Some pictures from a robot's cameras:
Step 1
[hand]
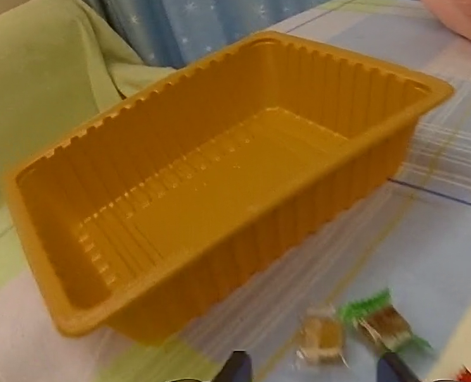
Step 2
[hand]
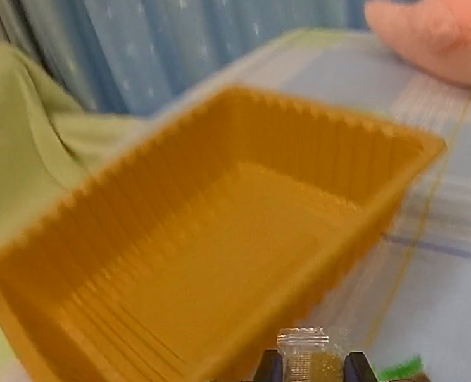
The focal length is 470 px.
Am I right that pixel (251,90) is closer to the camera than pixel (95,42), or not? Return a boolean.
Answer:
true
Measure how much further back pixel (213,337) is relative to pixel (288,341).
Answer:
14.3 cm more distance.
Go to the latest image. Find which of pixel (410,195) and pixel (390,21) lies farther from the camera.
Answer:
That would be pixel (390,21).
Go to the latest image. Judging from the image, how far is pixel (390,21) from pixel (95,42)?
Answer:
Around 92.2 cm.
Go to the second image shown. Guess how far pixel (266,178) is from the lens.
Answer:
That's 40.2 cm.
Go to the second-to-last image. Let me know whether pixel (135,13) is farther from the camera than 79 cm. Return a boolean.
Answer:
true
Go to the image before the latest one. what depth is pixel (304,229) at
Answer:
Pixel (304,229) sits about 28.6 cm away.
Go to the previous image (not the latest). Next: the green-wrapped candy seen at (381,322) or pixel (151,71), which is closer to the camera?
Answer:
The green-wrapped candy seen at (381,322) is nearer.
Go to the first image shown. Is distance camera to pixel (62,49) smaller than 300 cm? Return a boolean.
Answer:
true
